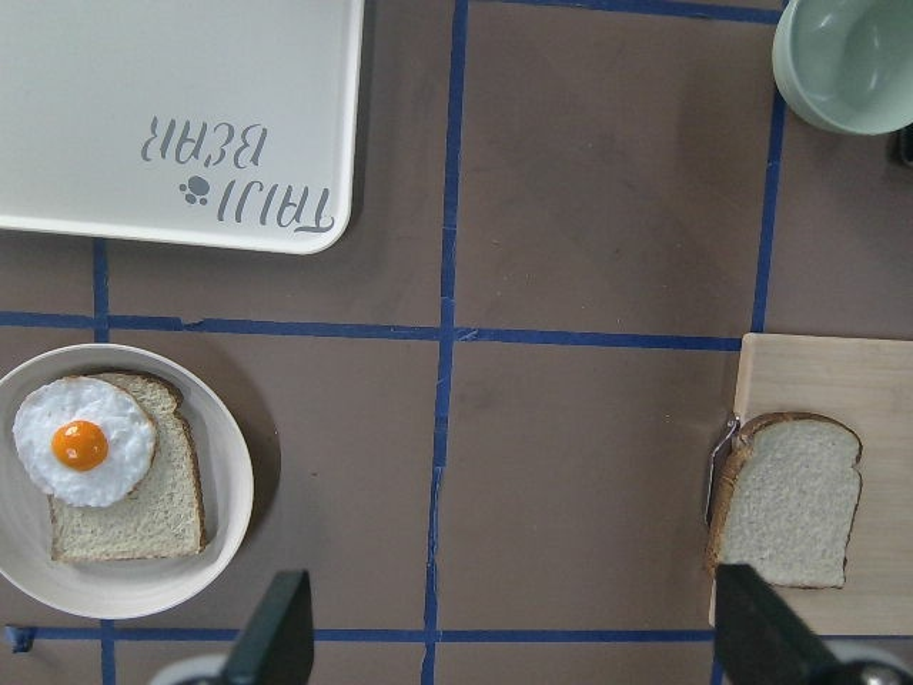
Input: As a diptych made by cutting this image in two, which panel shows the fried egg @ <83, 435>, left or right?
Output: left
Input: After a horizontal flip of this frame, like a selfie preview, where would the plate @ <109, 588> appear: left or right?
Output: right
